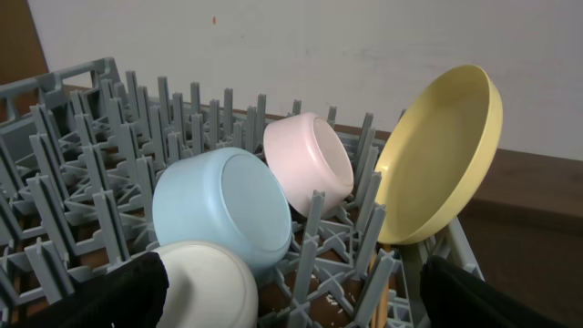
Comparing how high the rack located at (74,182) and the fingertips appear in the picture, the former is higher.
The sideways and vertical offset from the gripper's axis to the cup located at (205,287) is 0.036 meters to the left and 0.026 meters down.
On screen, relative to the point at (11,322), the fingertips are higher.
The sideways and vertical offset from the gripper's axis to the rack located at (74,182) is 0.257 meters to the left and 0.098 meters down.
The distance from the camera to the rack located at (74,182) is 0.343 meters.
